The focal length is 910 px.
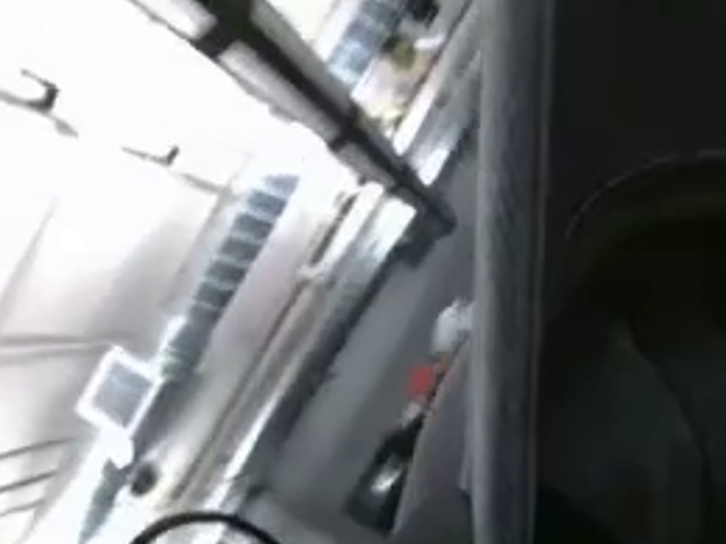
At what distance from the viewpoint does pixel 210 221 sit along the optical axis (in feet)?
13.516

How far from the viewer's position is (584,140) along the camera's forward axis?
0.496 feet

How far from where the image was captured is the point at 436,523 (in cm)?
8.8

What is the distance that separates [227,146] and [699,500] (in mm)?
4077

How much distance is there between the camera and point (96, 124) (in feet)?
10.857

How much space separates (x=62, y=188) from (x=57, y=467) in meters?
1.516

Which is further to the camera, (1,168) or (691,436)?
(1,168)

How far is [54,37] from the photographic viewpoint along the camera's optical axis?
2896mm

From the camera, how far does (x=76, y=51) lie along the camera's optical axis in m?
3.018

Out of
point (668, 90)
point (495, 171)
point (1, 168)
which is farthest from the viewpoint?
point (1, 168)

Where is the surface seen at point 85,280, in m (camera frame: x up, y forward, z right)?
(-0.041, 3.723, -1.128)

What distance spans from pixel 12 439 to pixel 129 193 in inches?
46.68

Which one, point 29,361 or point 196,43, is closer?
point 196,43

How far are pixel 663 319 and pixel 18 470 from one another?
13.723ft

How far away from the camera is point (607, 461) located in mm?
134

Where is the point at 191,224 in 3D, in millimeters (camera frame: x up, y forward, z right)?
(210, 4223, -786)

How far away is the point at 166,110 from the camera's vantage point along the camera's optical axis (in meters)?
3.632

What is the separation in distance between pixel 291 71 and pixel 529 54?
8.043ft

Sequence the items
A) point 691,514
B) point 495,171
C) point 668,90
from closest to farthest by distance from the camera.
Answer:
1. point 495,171
2. point 691,514
3. point 668,90

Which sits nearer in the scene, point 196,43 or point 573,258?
point 573,258

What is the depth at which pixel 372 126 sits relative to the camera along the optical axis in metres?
3.334

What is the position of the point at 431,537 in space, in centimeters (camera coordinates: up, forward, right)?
(-2.6, 8.5, 0.7)

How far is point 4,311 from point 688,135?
3498 mm
